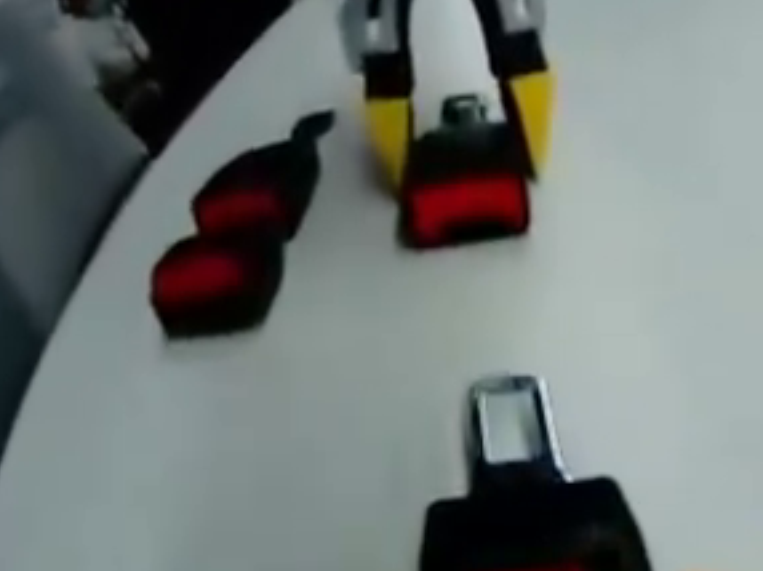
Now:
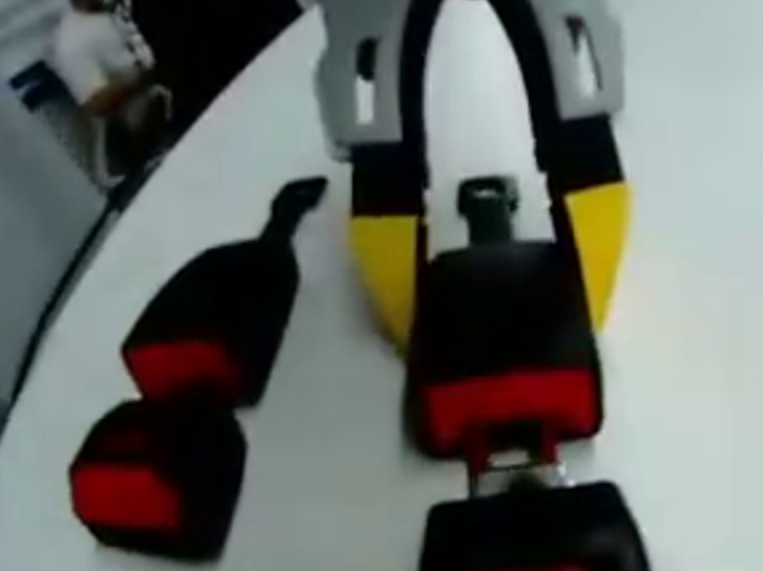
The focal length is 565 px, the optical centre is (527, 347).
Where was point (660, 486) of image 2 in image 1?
[578, 257]
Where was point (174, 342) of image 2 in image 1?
[232, 194]
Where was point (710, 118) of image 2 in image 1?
[644, 57]
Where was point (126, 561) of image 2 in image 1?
[185, 347]
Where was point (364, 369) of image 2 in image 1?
[370, 213]
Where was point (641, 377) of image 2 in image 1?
[568, 203]
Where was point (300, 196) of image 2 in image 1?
[314, 124]
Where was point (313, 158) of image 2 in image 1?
[327, 91]
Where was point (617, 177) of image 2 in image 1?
[543, 67]
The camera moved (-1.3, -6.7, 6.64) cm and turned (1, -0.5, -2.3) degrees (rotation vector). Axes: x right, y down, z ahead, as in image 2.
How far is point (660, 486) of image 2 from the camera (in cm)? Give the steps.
In image 1: (578, 257)
Lens distortion: small
Corrected for the turn = (578, 257) rotated by (-1, 0.5, 2.3) degrees = (586, 269)
Shift in y = 269 − 486 = -217 px
Pixels from centre = 269 − 347 = -78 px
Depth = (focal length × move down − pixels from centre × move ahead) ÷ shift = (565 × (-6.7) − (-78) × 6.64) ÷ (-217) = (-3785.5 − (-517.92)) ÷ (-217) = -3267.58 ÷ (-217) = 15.1 cm
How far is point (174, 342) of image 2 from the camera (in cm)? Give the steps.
In image 1: (232, 194)
Lens distortion: too large to triangulate
Depth by eye ≈ 15.0 cm
